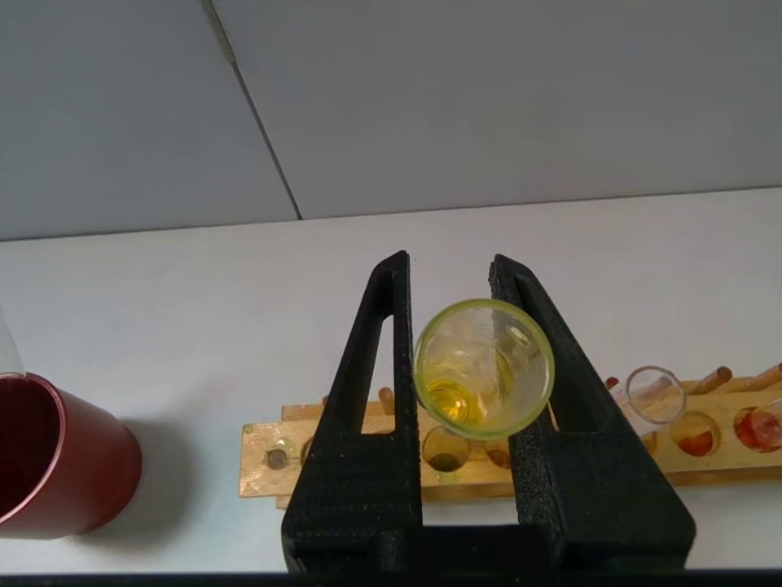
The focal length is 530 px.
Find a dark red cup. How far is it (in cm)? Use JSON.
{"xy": [25, 461], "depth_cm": 32.7}
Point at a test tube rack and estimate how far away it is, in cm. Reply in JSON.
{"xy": [724, 394], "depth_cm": 25.8}
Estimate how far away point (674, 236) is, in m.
0.406
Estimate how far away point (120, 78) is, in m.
0.301
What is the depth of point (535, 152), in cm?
37.3
